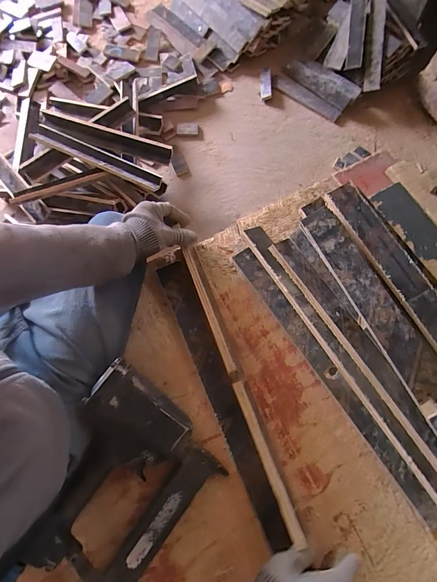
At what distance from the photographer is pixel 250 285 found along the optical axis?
0.558 meters

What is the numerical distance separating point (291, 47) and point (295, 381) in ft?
5.295

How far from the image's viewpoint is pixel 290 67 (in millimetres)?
1433

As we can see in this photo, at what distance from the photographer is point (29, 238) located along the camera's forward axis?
351 millimetres

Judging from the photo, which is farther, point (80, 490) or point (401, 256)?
point (401, 256)

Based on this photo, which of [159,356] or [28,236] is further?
[159,356]

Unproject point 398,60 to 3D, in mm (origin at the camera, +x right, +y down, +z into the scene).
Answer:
(783, -1005, 1323)

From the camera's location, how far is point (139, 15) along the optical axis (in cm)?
155.2

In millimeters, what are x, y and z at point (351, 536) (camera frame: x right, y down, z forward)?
(198, 365, 461)

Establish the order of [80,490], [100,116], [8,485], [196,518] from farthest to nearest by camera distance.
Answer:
[100,116] → [196,518] → [80,490] → [8,485]

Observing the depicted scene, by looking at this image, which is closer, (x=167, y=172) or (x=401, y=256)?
(x=401, y=256)

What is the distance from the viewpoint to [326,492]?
477mm

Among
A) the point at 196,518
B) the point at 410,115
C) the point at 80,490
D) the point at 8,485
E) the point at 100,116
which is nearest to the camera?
the point at 8,485

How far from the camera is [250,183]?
1352mm

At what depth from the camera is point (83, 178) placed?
3.800ft

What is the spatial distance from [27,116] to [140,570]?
1.593 m

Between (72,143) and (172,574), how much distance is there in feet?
4.339

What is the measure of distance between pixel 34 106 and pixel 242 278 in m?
1.324

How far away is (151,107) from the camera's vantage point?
1.418 meters

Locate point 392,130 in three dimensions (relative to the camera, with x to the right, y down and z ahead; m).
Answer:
(0.787, -0.724, 1.375)

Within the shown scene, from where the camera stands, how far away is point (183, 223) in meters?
0.550

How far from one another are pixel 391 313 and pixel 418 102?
1.463m

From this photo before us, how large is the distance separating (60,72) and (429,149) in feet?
5.653
